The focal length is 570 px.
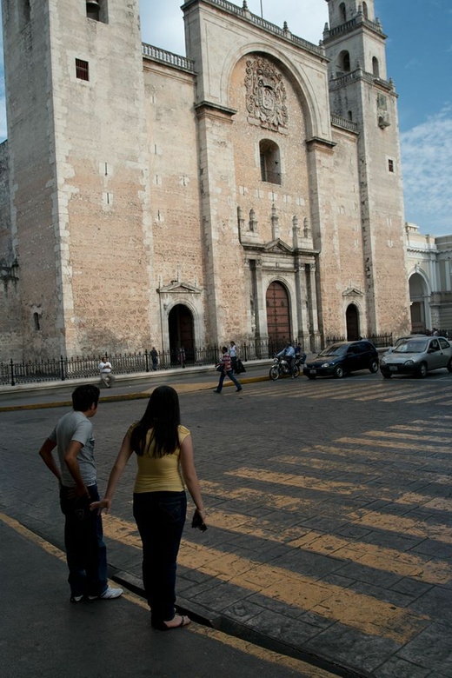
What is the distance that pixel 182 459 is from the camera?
3.50 metres

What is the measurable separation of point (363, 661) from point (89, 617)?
5.77 feet

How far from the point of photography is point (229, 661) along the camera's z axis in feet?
10.2

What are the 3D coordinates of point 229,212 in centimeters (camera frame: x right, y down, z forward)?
(20, -645, 2911)

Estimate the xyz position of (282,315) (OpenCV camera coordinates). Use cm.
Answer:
(321, -137, 3269)

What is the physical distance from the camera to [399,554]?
441 centimetres

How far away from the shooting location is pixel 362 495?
598 centimetres

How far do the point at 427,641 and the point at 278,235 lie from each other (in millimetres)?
30043

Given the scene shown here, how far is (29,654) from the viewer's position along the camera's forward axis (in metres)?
3.27

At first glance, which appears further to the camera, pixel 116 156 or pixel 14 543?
pixel 116 156

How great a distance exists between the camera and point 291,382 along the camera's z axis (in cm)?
2058

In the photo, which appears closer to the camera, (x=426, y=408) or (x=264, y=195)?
(x=426, y=408)

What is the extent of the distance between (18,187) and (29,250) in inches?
121

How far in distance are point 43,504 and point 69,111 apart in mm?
20127

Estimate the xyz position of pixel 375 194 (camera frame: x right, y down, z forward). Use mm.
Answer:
(10285, -9985, 39375)

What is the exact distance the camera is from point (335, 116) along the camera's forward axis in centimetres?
3734

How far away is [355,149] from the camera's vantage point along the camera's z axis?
3884cm

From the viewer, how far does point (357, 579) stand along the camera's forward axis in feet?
13.2

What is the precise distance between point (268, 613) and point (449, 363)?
17.9m

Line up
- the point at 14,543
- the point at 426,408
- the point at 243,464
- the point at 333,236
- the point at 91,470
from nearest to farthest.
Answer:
1. the point at 91,470
2. the point at 14,543
3. the point at 243,464
4. the point at 426,408
5. the point at 333,236

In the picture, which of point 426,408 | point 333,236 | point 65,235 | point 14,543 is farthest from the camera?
point 333,236

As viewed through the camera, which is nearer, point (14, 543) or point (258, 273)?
point (14, 543)

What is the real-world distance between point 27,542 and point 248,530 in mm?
2009
